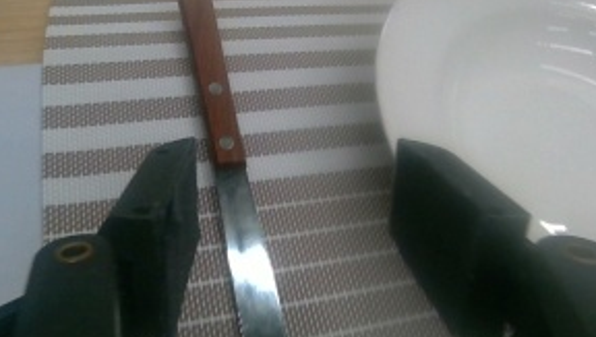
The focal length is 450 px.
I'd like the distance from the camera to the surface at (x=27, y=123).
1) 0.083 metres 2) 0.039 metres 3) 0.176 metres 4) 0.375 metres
3)
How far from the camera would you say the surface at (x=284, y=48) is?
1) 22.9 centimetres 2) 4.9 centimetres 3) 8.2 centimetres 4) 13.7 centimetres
1)
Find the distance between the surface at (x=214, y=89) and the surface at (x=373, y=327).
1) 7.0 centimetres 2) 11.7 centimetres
2)
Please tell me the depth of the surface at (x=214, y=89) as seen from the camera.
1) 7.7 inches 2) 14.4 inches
1)
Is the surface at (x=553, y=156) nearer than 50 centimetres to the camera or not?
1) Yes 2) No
1)
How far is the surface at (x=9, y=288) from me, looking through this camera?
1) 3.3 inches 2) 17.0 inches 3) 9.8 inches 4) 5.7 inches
4)
